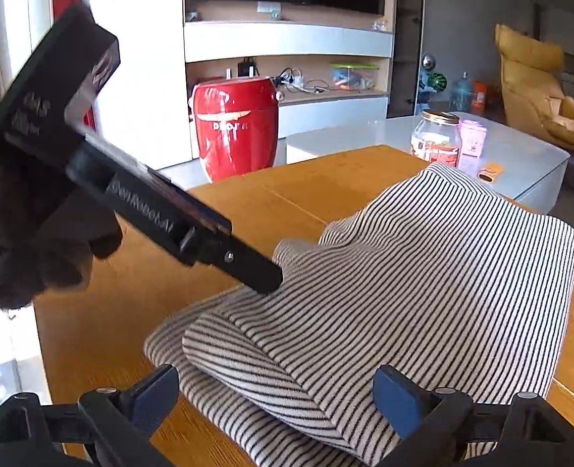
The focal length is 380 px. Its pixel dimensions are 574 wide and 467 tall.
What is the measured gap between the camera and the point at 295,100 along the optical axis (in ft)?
7.815

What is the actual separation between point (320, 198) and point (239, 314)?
236 millimetres

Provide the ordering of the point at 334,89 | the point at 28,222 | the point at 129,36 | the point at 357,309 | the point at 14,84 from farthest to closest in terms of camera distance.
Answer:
the point at 334,89 > the point at 129,36 > the point at 357,309 > the point at 28,222 > the point at 14,84

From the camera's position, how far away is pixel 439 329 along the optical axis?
0.200 m

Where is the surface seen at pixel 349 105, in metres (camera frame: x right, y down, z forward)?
(0.449, -0.932, 2.610)

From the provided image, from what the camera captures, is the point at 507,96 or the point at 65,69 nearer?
the point at 65,69

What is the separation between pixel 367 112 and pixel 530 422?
9.506ft

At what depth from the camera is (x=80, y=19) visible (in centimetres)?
14.4

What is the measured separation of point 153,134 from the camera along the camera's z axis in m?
1.880

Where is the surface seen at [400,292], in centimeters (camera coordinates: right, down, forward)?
(7.1, 3.6, 22.6)

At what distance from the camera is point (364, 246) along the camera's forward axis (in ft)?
0.905

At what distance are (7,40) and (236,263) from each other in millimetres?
1693

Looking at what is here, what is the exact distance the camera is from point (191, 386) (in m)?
0.181

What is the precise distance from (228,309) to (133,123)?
1.878 meters

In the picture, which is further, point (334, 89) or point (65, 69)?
point (334, 89)

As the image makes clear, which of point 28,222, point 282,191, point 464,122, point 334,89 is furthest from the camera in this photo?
point 334,89

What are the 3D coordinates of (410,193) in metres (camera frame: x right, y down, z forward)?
(0.108, -0.037, 0.319)

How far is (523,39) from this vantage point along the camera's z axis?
2.014 metres

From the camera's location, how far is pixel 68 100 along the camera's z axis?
15.3 cm

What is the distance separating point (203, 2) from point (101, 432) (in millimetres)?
2255

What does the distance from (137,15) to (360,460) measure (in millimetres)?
1978

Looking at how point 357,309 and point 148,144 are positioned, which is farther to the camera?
point 148,144

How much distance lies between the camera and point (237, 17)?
6.542 feet
